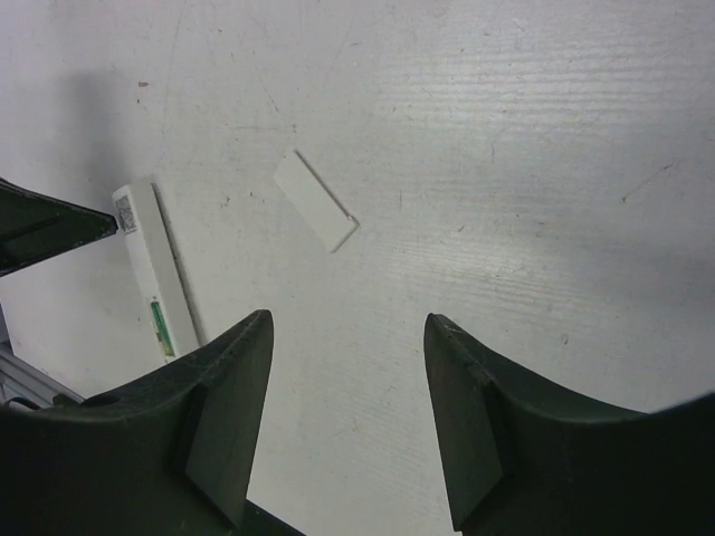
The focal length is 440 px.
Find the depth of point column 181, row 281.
Approx. 357 mm.
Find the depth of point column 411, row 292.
Approx. 242 mm.
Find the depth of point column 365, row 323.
Approx. 264 mm.
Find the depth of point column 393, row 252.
Approx. 242 mm.
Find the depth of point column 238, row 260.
Approx. 312 mm.
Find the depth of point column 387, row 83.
Approx. 220 mm.
